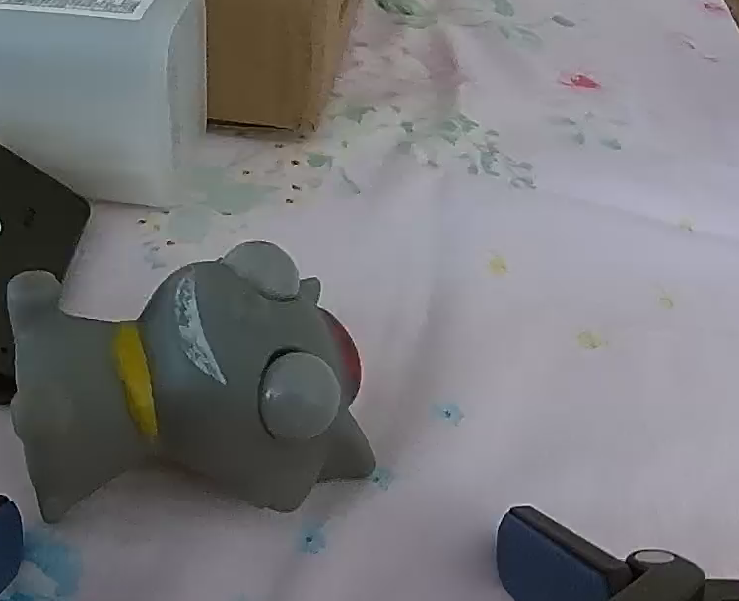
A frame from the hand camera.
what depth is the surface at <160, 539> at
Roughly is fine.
The surface at <160, 539> sits about 14 cm away.
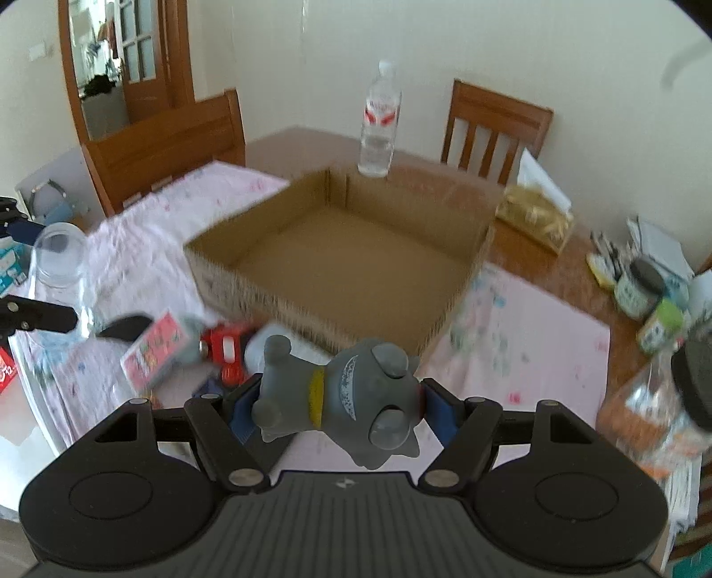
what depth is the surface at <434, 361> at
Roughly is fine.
The surface at <434, 361> sits about 32 cm away.
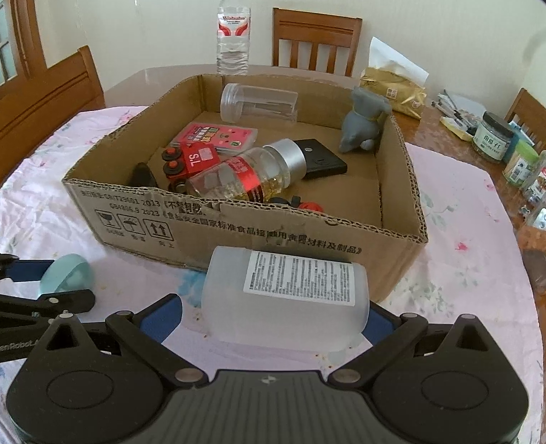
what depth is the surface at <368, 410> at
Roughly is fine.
The surface at <368, 410> sits about 4 cm away.
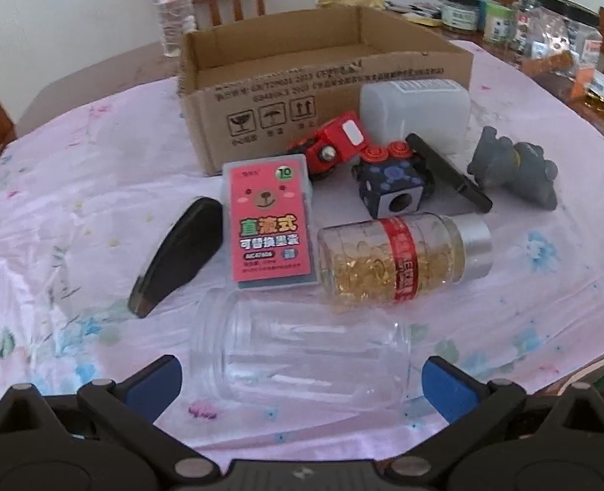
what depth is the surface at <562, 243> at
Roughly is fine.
The surface at <562, 243> sits about 22 cm away.
